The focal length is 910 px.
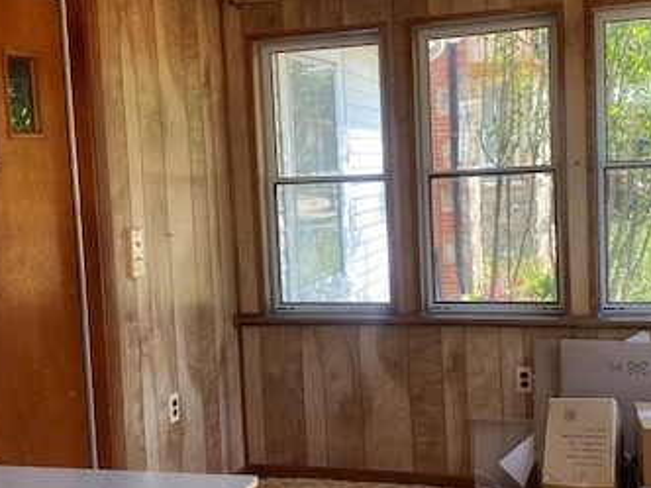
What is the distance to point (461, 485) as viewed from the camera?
4.05 metres

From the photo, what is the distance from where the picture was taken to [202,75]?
4095 mm

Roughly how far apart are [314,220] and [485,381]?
1.09m

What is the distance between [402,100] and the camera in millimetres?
4034

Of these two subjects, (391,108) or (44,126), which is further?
(391,108)

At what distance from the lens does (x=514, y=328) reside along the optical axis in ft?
12.8

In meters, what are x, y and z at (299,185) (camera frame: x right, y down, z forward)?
(-0.12, -0.28, 4.29)

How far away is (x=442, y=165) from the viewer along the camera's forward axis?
4048 millimetres

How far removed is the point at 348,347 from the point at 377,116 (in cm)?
107

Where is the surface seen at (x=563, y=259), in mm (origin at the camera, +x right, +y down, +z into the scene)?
(1022, 67, 3869)

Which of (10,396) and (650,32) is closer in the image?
(10,396)

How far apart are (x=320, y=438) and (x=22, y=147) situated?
2014mm

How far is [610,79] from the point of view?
3773 millimetres

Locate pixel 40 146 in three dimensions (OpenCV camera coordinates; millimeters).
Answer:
(-978, -337, 3143)

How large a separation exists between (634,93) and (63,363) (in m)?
2.50

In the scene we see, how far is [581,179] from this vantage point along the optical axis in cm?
381

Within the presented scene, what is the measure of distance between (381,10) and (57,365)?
2.05m

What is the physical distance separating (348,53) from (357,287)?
1.08m

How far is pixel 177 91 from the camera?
3876 millimetres

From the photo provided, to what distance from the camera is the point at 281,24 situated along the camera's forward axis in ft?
13.7
